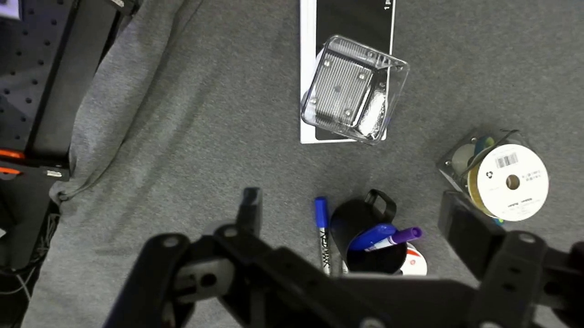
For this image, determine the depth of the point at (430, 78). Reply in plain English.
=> The point at (430, 78) is at a depth of 48.1 centimeters.
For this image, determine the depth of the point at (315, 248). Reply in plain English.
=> The point at (315, 248) is at a depth of 54.0 centimeters.
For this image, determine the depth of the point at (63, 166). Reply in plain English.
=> The point at (63, 166) is at a depth of 42.7 centimeters.
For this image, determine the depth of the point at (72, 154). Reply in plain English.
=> The point at (72, 154) is at a depth of 42.8 centimeters.
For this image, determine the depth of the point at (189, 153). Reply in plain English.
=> The point at (189, 153) is at a depth of 47.0 centimeters.
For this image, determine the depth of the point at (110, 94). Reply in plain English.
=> The point at (110, 94) is at a depth of 41.0 centimeters.
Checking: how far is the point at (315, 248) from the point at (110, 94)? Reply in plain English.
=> The actual distance between the point at (315, 248) and the point at (110, 94) is close to 36.4 centimeters.
